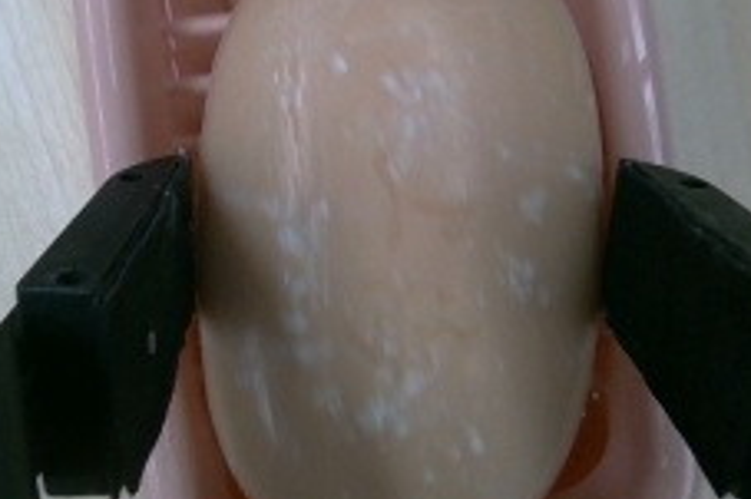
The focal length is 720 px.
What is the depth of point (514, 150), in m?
0.078
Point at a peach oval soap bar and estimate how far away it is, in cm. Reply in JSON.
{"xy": [401, 143], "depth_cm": 7.6}
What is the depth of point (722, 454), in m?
0.071
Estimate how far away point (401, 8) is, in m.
0.078
